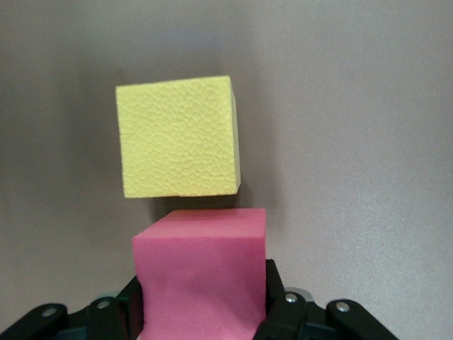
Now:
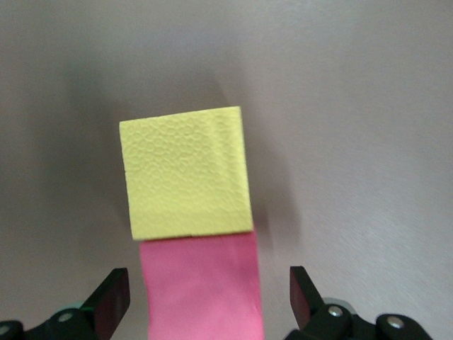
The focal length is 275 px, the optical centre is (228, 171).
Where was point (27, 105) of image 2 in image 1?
[36, 70]
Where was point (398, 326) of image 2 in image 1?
on the gripper
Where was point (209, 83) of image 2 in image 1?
[209, 56]
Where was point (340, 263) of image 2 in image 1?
[323, 238]
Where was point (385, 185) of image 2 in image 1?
[373, 166]
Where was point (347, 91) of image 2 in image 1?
[343, 71]
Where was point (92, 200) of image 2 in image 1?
[93, 164]
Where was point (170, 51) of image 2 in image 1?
[173, 23]
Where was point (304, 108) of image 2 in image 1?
[299, 85]
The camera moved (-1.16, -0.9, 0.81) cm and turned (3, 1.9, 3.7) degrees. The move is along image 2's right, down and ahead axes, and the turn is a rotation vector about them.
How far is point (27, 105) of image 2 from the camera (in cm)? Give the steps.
Same point in image 1: (36, 70)
Lens distortion: small
Corrected for the turn = (36, 70) rotated by (-3, -1.9, -3.7) degrees = (20, 97)
Shift in y = 97 - 105 = -8 px, too small to triangulate
Depth by eye: about 21.0 cm
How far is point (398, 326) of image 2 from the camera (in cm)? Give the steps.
Same point in image 1: it moves with the camera, so can't triangulate
Depth by eye: about 9.2 cm
